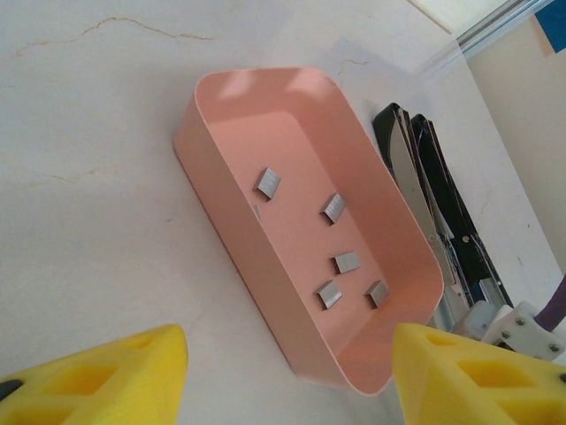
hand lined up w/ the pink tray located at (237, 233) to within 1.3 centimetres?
nope
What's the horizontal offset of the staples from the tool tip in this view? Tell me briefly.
For the staples: 4.1 centimetres to the right.
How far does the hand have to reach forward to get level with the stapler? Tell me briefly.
Something like 25.9 centimetres.
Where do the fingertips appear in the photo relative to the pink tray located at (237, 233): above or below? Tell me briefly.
In the photo, the fingertips are below the pink tray located at (237, 233).
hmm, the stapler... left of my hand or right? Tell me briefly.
Right, judging by the image.
